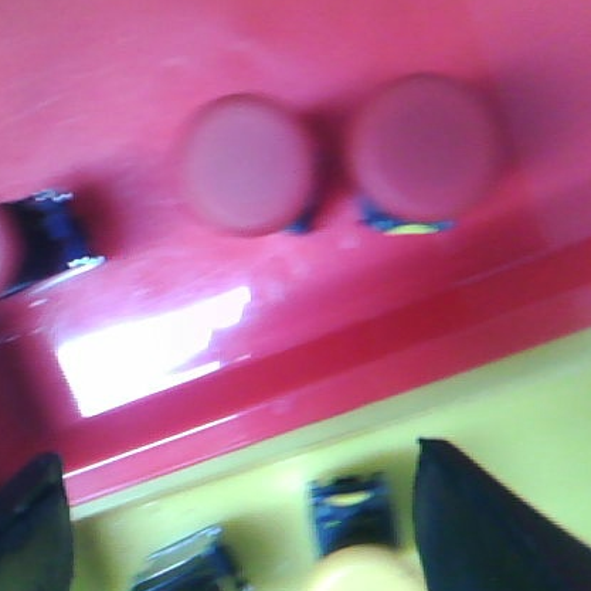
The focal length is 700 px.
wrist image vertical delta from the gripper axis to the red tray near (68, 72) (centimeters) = up: 6.2
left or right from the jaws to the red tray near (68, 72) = left
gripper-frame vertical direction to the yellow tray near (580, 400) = down
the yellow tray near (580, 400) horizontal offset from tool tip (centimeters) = right: 12.2
